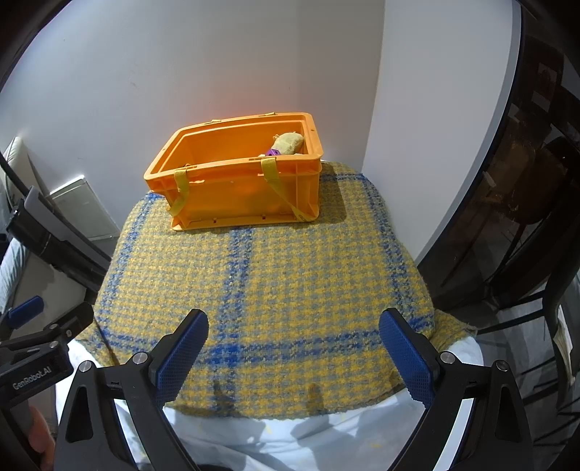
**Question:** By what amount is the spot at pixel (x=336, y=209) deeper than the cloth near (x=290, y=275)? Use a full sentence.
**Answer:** Along the depth axis, the spot at pixel (x=336, y=209) lies beyond the cloth near (x=290, y=275) by 3.1 in.

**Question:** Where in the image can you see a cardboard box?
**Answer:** I can't see the cardboard box here.

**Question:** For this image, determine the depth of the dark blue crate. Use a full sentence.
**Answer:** I don't see any dark blue crate in this image.

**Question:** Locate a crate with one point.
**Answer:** (x=239, y=195)

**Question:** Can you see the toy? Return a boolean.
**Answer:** true

